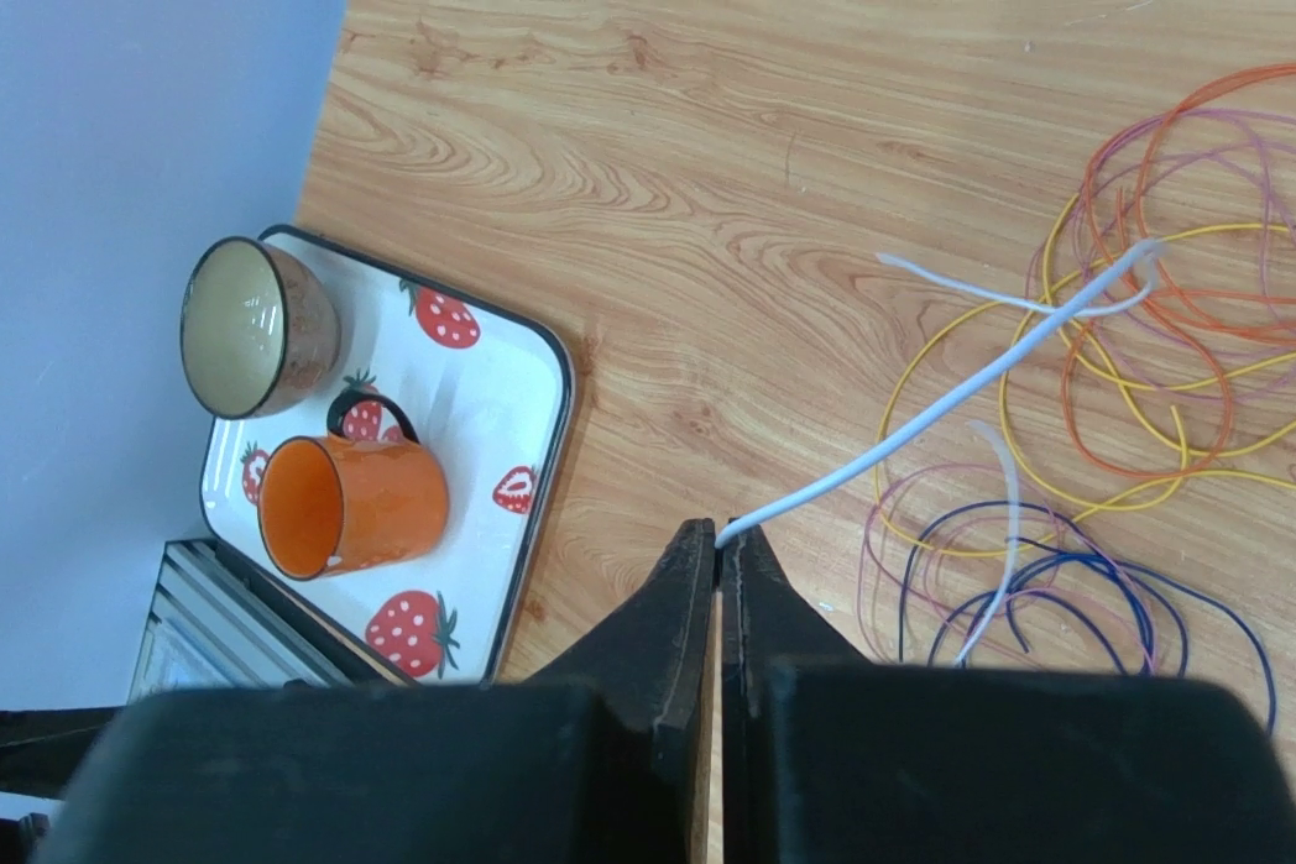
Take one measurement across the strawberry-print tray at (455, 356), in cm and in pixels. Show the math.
Actual size ≈ 26.7 cm
Edges: (332, 620), (429, 281)
Size in the image = sqrt((429 - 332)^2 + (620 - 281)^2) = 353 px
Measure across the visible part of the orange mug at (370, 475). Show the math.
Actual size ≈ 11.3 cm
Edges: (259, 500), (436, 461)
Size in the image = sqrt((436 - 259)^2 + (500 - 461)^2) = 181 px
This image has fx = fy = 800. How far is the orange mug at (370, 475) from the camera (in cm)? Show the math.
Depth = focal length * actual size / size in the image = 800 * 11.3 / 181 = 49.9 cm
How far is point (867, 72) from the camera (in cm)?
40.8
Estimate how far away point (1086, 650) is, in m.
0.36
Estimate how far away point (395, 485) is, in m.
0.51
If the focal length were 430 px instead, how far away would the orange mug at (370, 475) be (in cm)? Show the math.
Depth = focal length * actual size / size in the image = 430 * 11.3 / 181 = 26.8 cm
